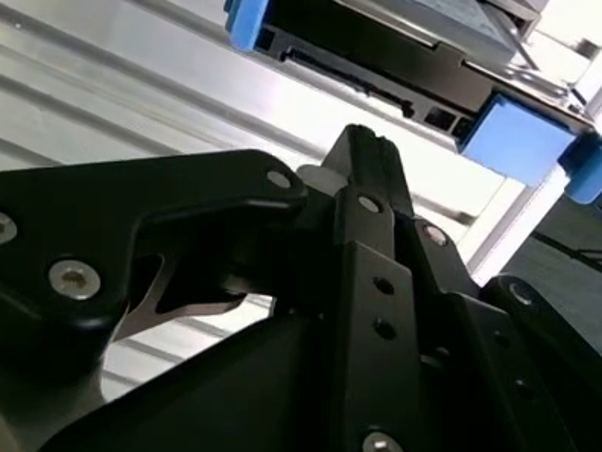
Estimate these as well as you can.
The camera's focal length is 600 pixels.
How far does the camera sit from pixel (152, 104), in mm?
Around 340 mm
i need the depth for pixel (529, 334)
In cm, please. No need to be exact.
Around 11 cm
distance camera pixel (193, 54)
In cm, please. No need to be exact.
Around 32 cm
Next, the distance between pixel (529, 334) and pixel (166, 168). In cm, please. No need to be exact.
Around 7 cm
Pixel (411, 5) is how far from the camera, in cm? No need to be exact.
Around 18 cm
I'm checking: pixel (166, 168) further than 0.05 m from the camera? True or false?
True
